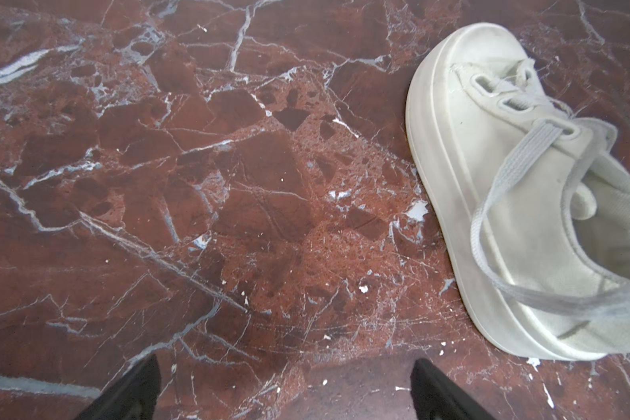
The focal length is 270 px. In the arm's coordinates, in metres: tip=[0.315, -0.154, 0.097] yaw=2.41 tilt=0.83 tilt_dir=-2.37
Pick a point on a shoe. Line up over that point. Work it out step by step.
Shoe: pixel (557, 250)
Where the gripper would land: (270, 356)
Gap right in the image ≈ 0.155 m
Gap up in the image ≈ 0.052 m
Image right, in the arm's axes = (cos(yaw), sin(yaw)) = (cos(2.41), sin(2.41)) = (-0.744, 0.668)
Image up, in the arm's axes = (-sin(yaw), cos(yaw)) = (-0.668, -0.744)
Move = gap right × image right + gap up × image up = 0.155 × (-0.744, 0.668) + 0.052 × (-0.668, -0.744) = (-0.150, 0.065) m
Goal = tip + move = (0.315, -0.154) + (-0.150, 0.065) = (0.165, -0.089) m
Distance to move = √((-0.150)² + 0.065²) = 0.163 m
Already lined up (within 0.02 m)? 0.163 ≥ 0.02, so no
